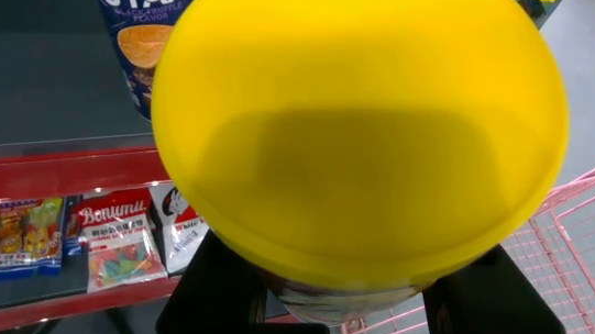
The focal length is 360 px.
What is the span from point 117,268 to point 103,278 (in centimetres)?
2.6

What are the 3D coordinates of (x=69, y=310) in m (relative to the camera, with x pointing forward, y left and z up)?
(0.638, 0.393, -0.248)

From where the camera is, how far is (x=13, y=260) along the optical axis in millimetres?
614

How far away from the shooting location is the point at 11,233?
633 millimetres

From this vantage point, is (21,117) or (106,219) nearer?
(21,117)

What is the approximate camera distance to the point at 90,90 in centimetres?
33.8

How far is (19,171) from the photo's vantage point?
29.7 centimetres

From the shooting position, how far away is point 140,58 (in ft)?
0.863

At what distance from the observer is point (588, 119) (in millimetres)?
1863

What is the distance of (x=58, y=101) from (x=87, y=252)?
16.62 inches

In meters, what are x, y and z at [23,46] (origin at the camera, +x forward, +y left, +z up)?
(0.359, 0.264, 0.117)

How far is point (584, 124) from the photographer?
72.36 inches

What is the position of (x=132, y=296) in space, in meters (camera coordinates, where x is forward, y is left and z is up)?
(0.663, 0.297, -0.234)

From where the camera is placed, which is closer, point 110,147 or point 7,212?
point 110,147

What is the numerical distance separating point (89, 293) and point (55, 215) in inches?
6.04

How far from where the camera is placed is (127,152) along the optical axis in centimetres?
31.1

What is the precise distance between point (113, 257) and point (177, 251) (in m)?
0.107

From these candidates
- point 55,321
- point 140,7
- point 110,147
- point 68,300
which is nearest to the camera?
point 140,7

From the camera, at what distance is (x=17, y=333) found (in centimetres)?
89.1

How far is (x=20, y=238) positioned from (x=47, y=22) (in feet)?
1.397

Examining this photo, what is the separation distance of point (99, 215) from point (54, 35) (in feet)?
1.247

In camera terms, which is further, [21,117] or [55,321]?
[55,321]

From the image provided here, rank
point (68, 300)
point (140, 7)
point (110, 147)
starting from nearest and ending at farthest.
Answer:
1. point (140, 7)
2. point (110, 147)
3. point (68, 300)
